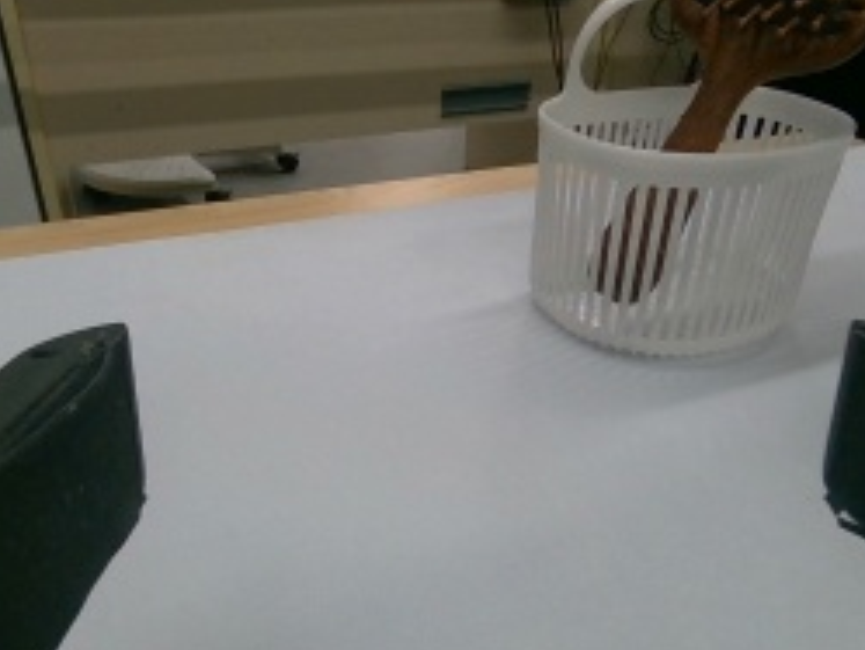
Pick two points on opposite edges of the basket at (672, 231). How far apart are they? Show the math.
Real span ~ 12.2 cm
Opposite edges: (539, 131), (815, 227)
Span in the image = sqrt((815 - 539)**2 + (227 - 131)**2) = 292 px
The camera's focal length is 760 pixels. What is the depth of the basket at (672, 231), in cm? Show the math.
Distance from the camera = focal length * real span / span in the image = 760 * 12.2 / 292 = 31.8 cm
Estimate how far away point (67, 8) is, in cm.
123.4
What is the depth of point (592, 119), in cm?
35.2
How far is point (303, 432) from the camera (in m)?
0.28
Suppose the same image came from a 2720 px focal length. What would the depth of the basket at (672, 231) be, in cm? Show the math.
Distance from the camera = focal length * real span / span in the image = 2720 * 12.2 / 292 = 113.6 cm
